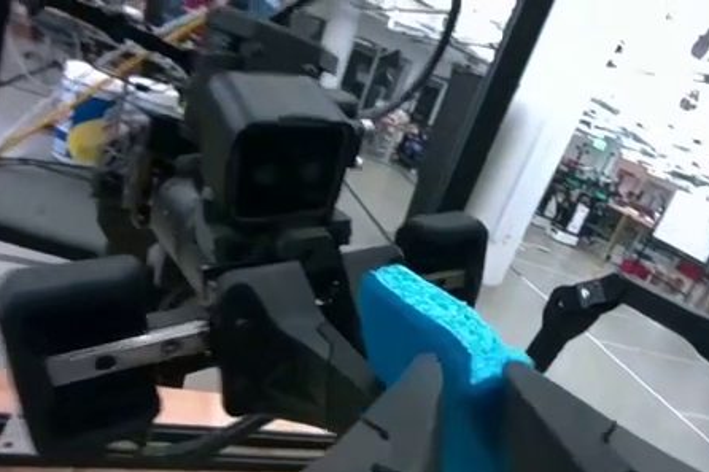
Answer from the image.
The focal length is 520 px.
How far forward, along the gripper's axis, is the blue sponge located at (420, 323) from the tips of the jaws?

2.1 centimeters

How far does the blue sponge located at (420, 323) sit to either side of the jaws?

1.3 centimeters left

